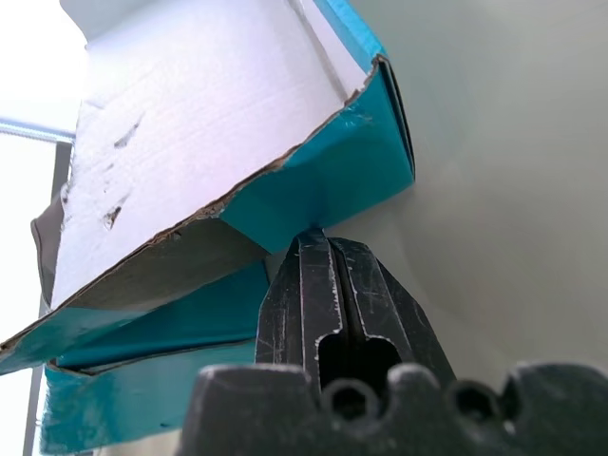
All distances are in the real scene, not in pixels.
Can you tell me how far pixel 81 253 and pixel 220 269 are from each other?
0.208 ft

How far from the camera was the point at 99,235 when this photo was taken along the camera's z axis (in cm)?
13.2

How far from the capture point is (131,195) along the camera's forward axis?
0.445 feet

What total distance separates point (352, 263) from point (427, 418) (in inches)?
1.22

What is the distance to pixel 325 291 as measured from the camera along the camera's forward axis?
0.064 m

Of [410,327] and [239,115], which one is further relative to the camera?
[239,115]

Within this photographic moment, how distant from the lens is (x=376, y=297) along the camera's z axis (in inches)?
2.57

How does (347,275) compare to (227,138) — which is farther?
(227,138)

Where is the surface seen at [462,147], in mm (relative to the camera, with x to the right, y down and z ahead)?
(42, -20, 97)

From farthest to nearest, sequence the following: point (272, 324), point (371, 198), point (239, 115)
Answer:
point (239, 115), point (371, 198), point (272, 324)

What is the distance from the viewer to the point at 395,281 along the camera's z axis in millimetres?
69

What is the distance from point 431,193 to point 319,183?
0.037 meters

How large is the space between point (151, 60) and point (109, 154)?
6.3 cm

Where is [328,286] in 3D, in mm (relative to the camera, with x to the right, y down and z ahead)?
(5, 10, 65)

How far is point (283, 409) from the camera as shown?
46 mm

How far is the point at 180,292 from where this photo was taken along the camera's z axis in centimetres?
10.0

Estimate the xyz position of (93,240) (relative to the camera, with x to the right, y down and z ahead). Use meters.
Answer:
(-0.072, 0.005, 0.131)

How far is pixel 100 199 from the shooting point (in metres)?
0.147

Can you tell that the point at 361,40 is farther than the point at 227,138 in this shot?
No

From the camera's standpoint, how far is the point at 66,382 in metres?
0.111

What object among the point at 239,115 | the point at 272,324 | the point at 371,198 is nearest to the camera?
the point at 272,324

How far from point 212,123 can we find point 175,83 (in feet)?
0.168
